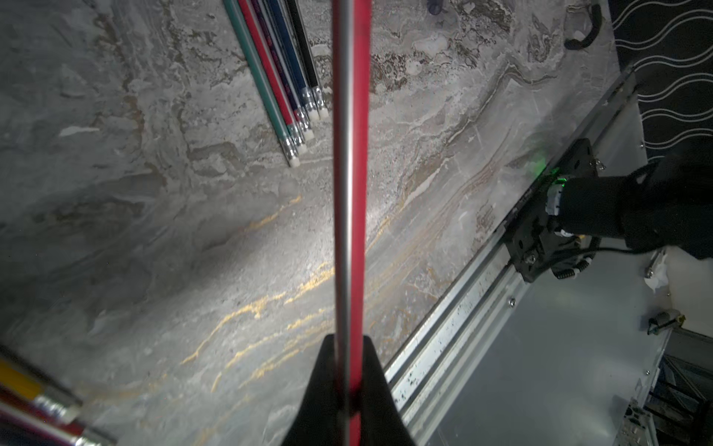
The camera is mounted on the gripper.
Between the spot at pixel (568, 281) and the spot at pixel (409, 179), the one closer to the camera is the spot at pixel (409, 179).
The z-distance from the camera to the spot at pixel (116, 40) is 12cm.
Between the spot at pixel (437, 370) and the spot at pixel (315, 210), the nearer to the camera turns out to be the spot at pixel (315, 210).
